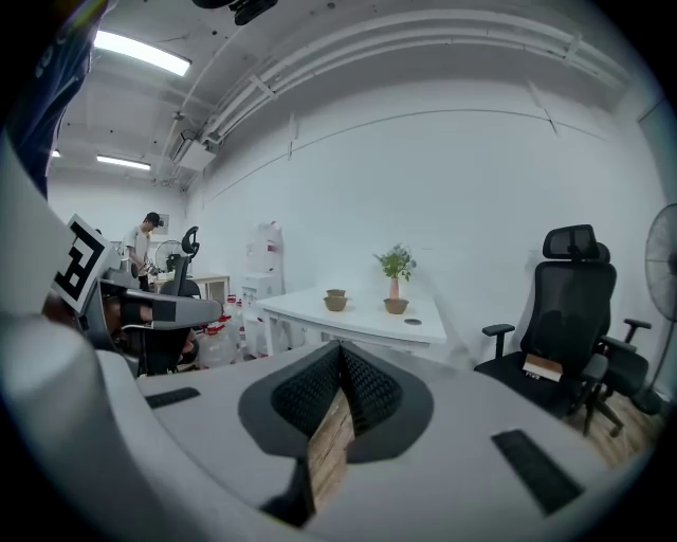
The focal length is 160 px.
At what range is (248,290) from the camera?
1.360 meters

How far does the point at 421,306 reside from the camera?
30.01 inches

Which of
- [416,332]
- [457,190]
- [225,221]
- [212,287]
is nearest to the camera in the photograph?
[416,332]

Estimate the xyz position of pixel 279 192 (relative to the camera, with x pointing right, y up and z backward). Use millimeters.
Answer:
(-660, 806, -1596)

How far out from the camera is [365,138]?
1128 mm

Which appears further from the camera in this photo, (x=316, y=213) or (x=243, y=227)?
(x=243, y=227)

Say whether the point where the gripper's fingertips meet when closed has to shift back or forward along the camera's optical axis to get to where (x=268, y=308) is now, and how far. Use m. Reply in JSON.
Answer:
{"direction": "forward", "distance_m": 0.668}

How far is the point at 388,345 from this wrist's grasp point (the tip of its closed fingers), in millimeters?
497

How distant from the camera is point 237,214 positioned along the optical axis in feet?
6.675

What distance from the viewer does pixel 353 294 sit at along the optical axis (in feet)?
3.463

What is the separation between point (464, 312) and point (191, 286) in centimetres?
253.7

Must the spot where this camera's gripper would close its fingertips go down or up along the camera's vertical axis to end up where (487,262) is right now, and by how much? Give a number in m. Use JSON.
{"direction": "up", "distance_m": 0.076}

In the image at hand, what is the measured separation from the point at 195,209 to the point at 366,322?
4.994m

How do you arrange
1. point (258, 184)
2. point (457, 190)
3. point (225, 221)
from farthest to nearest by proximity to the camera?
point (225, 221), point (258, 184), point (457, 190)

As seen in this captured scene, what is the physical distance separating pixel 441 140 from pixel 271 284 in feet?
6.047

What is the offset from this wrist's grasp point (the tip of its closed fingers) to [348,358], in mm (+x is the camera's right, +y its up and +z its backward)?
(12, -7, 11)

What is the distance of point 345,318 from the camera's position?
63.0 centimetres

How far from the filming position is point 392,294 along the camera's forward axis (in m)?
0.908

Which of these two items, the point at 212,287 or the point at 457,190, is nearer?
the point at 457,190

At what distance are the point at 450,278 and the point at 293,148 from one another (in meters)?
1.944

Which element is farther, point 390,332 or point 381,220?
point 381,220

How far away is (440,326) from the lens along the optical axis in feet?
1.674

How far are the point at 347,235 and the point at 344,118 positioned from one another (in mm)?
1188

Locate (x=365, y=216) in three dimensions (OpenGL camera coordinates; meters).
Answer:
(0.188, 0.368, -1.154)

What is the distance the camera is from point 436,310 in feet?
2.240

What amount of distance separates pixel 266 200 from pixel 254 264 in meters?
0.822

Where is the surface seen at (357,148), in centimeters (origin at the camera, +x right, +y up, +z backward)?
(14.2, 98.8, -116.8)
